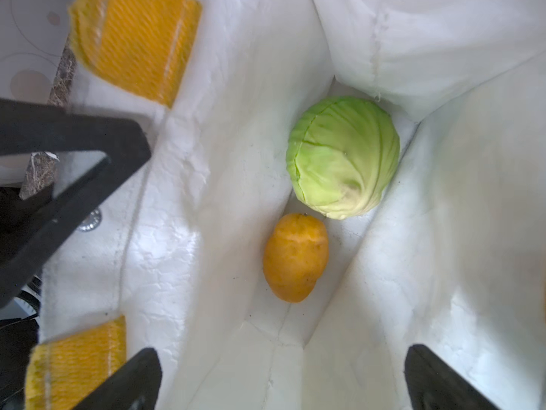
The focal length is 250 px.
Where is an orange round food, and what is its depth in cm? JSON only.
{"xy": [295, 257], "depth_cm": 23.8}
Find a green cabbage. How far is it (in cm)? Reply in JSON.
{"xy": [343, 156], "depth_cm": 19.2}
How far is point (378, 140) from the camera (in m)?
0.199
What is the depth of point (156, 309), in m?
0.143
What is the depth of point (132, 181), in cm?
11.1
